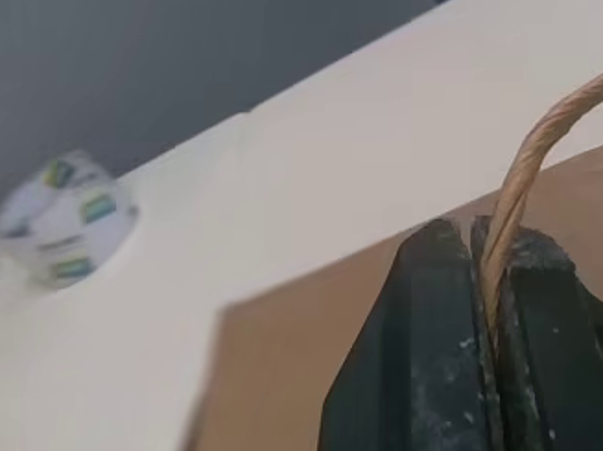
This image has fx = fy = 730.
[request] How far is the surface at [78, 302] from where the picture was taken, in centimeters? Leave out the unit.
[reply] 53.9
[request] depth check: the surface at [117, 267] vs the surface at [535, 310], which is farther
[reply] surface at [117, 267]
[request] Please determine how far apart the surface at [39, 173] and the surface at [23, 262] are. [centimeters] Leave out the unit.
[reply] 7.9
[request] camera to the surface at [474, 394] distance pls
[centimeters] Leave out the unit.
[reply] 6.2
